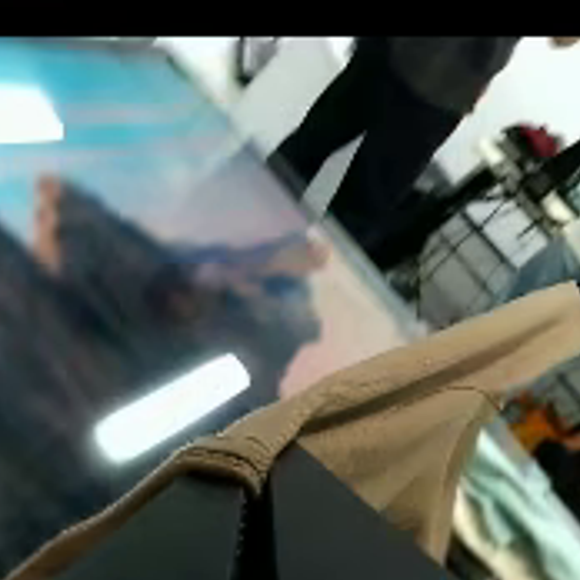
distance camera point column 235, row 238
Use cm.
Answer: It's about 104.2 centimetres away.
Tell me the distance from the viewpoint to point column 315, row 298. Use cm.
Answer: Looks like 109.1 centimetres.
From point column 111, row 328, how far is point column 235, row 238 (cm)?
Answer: ~32.2 centimetres
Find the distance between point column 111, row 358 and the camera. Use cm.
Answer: The depth is 72.6 centimetres.
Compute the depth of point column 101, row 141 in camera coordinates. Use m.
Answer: Roughly 0.967 metres from the viewpoint.
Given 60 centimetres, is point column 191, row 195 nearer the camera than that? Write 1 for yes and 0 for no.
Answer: 0
